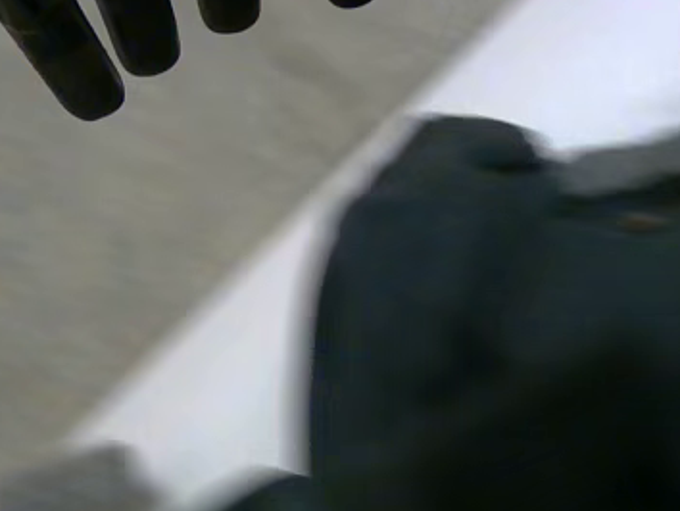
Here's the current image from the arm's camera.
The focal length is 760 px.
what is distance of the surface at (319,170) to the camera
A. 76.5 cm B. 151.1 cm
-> A. 76.5 cm
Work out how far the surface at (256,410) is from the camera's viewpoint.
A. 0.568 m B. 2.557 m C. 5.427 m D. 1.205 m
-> A. 0.568 m
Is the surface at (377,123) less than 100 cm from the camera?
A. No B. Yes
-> B. Yes
